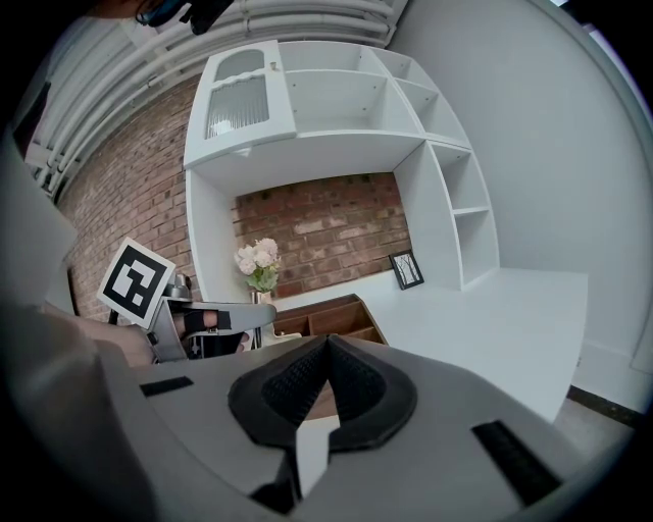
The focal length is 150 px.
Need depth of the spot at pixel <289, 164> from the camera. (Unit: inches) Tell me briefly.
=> Close to 16.9 inches.
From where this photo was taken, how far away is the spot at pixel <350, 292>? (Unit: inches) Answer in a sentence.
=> I'd estimate 23.1 inches.
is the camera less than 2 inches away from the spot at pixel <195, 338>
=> No
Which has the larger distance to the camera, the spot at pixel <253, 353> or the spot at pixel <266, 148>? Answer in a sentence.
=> I'd go with the spot at pixel <266, 148>.
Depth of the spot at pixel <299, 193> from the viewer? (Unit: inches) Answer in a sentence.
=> It's about 24.7 inches away.
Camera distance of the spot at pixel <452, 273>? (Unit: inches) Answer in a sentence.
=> It's about 17.2 inches away.
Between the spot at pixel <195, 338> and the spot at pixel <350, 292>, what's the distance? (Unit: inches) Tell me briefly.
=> Estimated: 20.1 inches.
